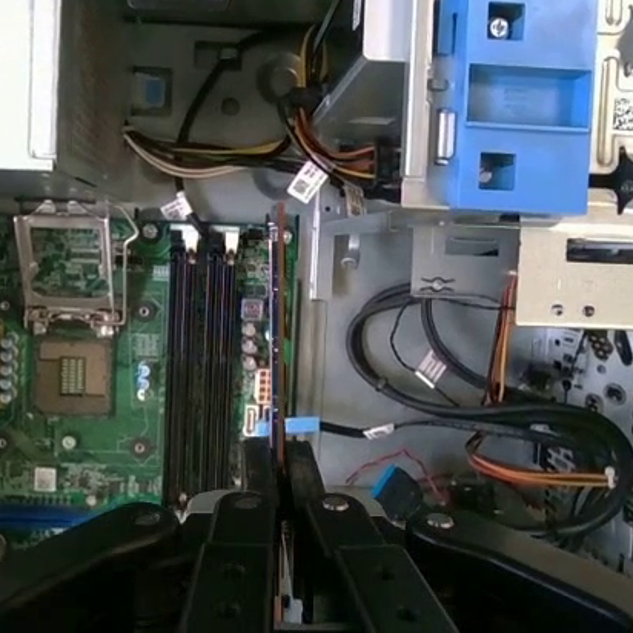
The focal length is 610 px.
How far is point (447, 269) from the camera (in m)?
0.288
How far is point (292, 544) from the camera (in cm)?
12.7
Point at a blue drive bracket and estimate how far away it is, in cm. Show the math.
Pixel: (517, 33)
Edge pixels: (437, 65), (593, 74)
Span in pixels = √((593 − 437)² + (74 − 65)²) = 156 px
Real span ≈ 4.5 cm
Depth = focal length × real span / span in pixels = 610 × 4.5 / 156 = 17.6 cm
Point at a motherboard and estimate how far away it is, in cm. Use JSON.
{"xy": [22, 426], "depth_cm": 32.8}
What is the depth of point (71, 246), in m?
0.324
